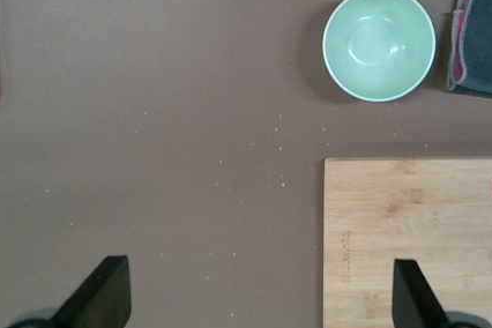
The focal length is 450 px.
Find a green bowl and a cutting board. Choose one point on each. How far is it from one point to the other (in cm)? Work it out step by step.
Green bowl: at (378, 36), depth ≈ 50.9 cm
Cutting board: at (432, 211), depth ≈ 53.9 cm
Gap in the image plane ≈ 21.9 cm
Depth gap = 53.9 − 50.9 = 3.0 cm
Straight-line distance = √(gap in the image plane² + depth gap²) = √(21.9² + 3.0²) = 22.1 cm
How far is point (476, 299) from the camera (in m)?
0.556
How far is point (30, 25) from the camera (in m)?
0.519
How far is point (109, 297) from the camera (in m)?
0.133
